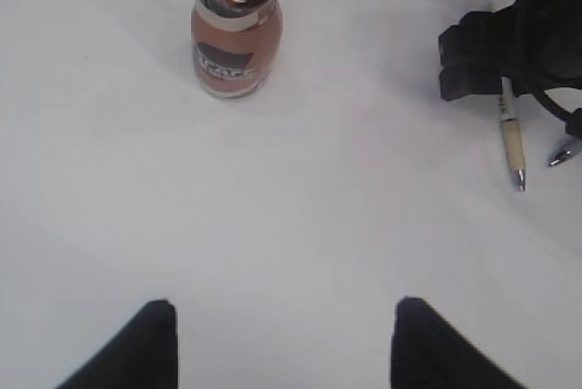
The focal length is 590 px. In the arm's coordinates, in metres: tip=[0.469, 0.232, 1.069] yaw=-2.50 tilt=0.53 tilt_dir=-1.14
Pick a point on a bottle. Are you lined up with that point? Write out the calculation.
Bottle: at (237, 13)
Spot straight below the gripper: (225, 295)
Offset right in the image ≈ -0.001 m
Offset up in the image ≈ 0.153 m
Image right, in the arm's axes = (cos(yaw), sin(yaw)) = (cos(-2.50), sin(-2.50)) = (-0.801, -0.598)
Image up, in the arm's axes = (-sin(yaw), cos(yaw)) = (0.598, -0.801)
Move = offset right * image right + offset up * image up = -0.001 * (-0.801, -0.598) + 0.153 * (0.598, -0.801) = (0.092, -0.122) m
Target = tip + move = (0.469, 0.232) + (0.092, -0.122) = (0.561, 0.110) m
Length of the move = sqrt(0.092^2 + (-0.122)^2) = 0.153 m
Lined up (within 0.02 m)? 0.153 >= 0.02, so no
